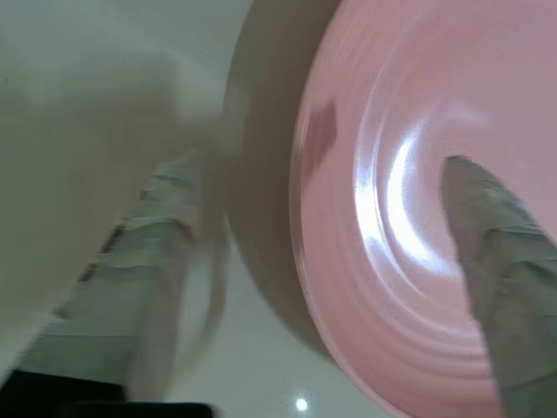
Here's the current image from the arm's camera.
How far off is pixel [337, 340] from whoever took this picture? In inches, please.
Its depth is about 6.8 inches.
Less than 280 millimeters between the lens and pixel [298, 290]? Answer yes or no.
Yes.
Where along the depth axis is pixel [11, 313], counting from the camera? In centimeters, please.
Looks like 14.6 centimeters.
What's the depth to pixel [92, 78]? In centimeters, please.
That's 13.8 centimeters.
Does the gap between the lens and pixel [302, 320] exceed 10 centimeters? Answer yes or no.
Yes.
